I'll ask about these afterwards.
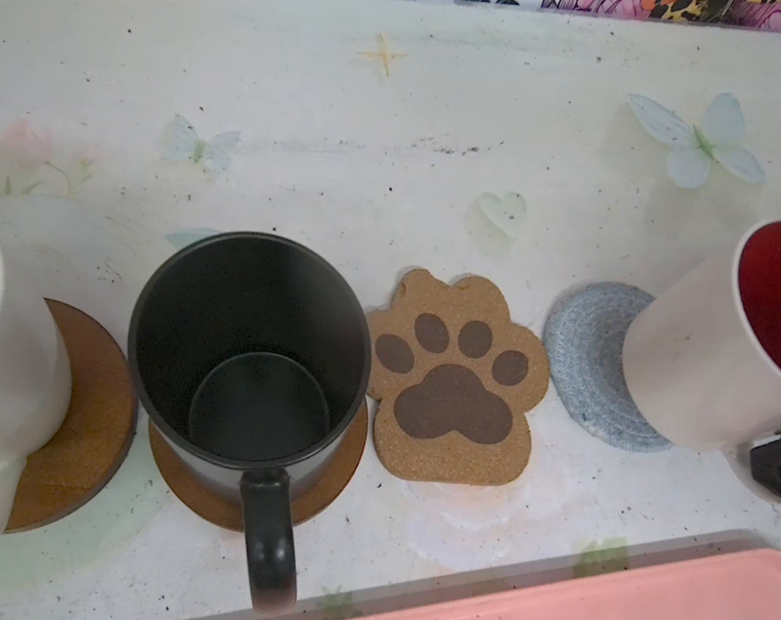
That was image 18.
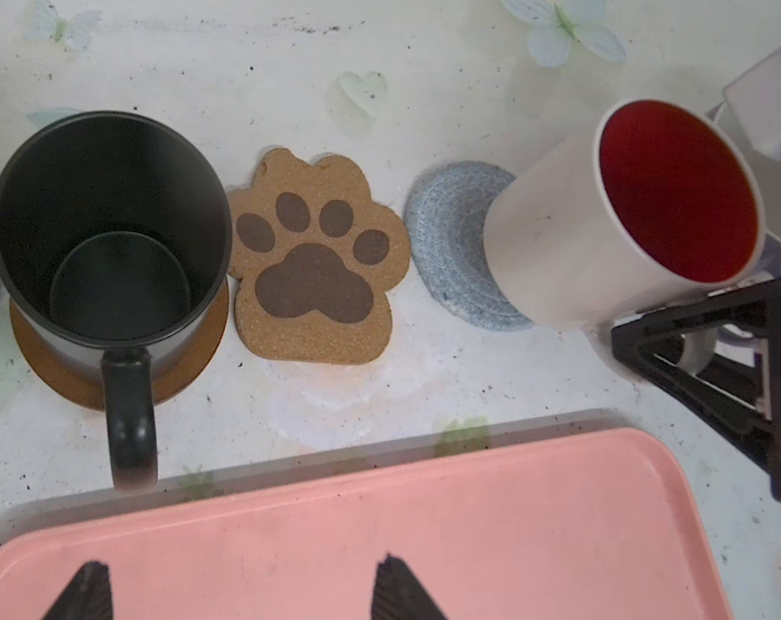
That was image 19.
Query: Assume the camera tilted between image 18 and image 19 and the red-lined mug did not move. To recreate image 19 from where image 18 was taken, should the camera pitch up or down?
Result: down
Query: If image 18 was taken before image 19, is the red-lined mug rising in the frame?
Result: yes
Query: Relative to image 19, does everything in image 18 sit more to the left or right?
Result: right
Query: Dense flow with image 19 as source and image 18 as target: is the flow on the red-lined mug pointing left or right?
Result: right
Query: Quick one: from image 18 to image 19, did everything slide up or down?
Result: up
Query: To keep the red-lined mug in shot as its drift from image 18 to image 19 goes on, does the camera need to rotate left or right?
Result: left
